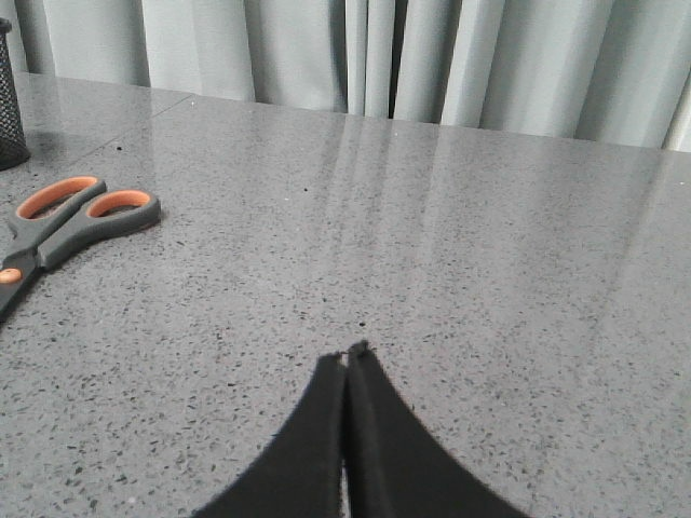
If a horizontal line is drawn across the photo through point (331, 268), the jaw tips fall below it.
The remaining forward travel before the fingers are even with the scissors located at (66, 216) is 20cm.
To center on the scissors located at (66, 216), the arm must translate left.
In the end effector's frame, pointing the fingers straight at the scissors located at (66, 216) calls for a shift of 16cm left and 2cm down.
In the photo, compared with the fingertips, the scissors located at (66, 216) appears higher.
